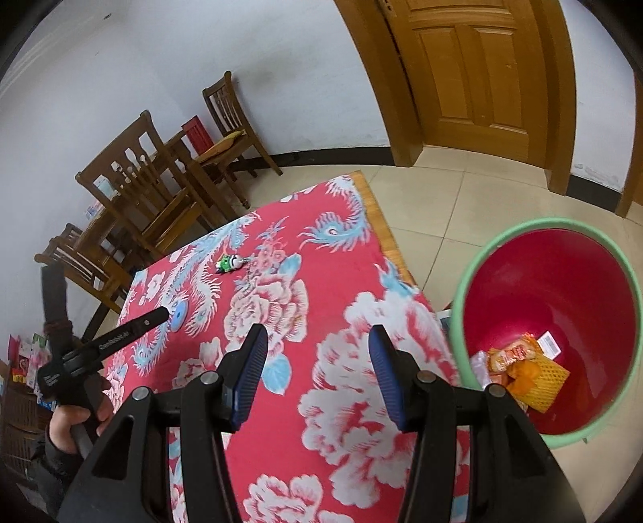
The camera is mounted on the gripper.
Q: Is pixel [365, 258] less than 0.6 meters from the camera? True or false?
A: True.
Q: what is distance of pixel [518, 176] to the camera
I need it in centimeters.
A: About 89.5 centimeters.
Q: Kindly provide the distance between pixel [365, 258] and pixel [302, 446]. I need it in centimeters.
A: About 18.9 centimeters.
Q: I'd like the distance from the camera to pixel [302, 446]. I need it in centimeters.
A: About 15.9 centimeters.
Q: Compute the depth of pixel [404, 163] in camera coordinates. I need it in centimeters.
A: About 126.0 centimeters.
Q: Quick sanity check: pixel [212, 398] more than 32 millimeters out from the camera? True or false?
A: True.
